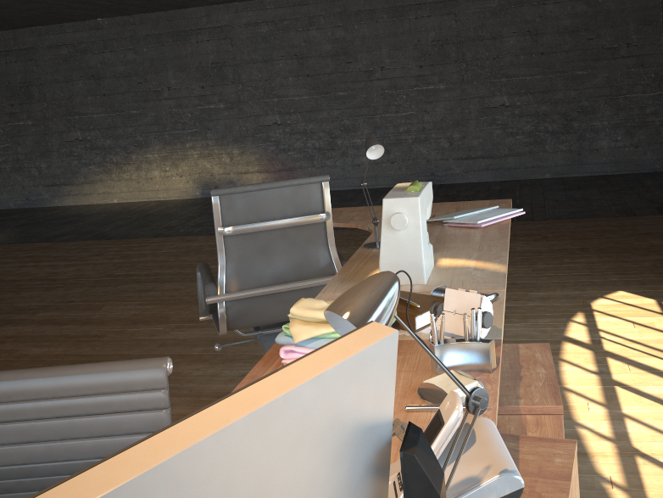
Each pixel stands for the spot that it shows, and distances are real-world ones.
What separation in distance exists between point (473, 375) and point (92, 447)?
756 mm

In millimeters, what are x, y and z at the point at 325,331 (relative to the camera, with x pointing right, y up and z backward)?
(-13, -176, -1659)

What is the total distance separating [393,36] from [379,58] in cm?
33

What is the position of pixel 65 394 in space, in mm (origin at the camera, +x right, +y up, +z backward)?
(-506, -274, -1485)

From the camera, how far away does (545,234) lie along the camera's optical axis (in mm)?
5929

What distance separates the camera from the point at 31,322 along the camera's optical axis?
4937 mm

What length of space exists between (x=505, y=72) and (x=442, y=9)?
111cm

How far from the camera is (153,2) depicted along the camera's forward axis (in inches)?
350

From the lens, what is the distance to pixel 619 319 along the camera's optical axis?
3.92 meters

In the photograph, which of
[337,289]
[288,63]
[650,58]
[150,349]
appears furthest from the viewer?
[288,63]

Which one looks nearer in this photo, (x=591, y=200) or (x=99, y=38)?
(x=591, y=200)

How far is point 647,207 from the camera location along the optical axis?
6946 mm

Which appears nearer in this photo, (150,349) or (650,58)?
(150,349)

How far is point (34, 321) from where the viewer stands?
497 centimetres

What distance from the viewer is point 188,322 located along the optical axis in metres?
4.60

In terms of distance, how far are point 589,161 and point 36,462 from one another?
28.1ft

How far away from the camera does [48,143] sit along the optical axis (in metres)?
10.8

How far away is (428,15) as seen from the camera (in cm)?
911

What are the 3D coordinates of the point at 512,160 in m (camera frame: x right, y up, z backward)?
(2.27, 1.10, -9.29)

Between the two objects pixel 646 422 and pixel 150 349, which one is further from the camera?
pixel 150 349

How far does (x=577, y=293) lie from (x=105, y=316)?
2928 mm

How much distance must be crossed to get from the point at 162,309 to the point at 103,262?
1819mm

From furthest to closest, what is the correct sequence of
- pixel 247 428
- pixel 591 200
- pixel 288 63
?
pixel 288 63, pixel 591 200, pixel 247 428
